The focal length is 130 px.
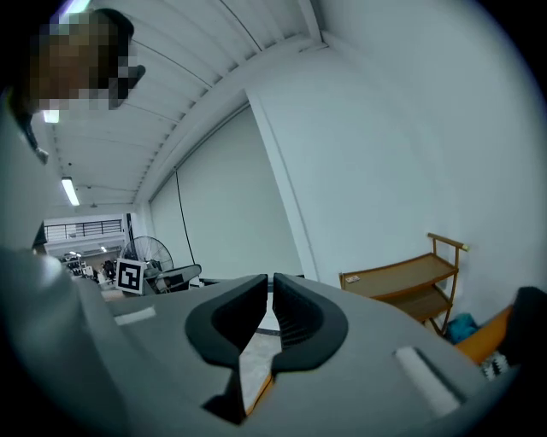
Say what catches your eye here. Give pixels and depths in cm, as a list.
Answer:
- wall [384,205]: 65.7 cm

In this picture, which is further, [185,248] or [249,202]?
[185,248]

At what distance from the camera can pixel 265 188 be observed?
3.880 feet

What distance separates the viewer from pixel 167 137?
1497mm

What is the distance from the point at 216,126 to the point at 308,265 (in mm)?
1890

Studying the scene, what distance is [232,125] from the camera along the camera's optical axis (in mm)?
1335

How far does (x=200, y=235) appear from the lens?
166.6 centimetres

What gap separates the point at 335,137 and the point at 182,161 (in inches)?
88.88

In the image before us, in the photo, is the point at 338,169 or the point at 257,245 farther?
the point at 257,245

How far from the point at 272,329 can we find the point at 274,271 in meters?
0.629

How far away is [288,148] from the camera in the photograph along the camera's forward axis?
91.5 centimetres

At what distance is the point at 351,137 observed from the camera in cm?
71.3

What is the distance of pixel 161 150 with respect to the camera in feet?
5.447

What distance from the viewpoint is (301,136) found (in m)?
0.865

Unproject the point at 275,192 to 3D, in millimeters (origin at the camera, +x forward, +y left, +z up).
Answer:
(1141, -20, 194)

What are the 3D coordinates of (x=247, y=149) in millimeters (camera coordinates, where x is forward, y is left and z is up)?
(1247, 269, 669)

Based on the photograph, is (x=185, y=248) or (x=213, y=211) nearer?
(x=213, y=211)

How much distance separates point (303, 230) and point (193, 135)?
1889 millimetres
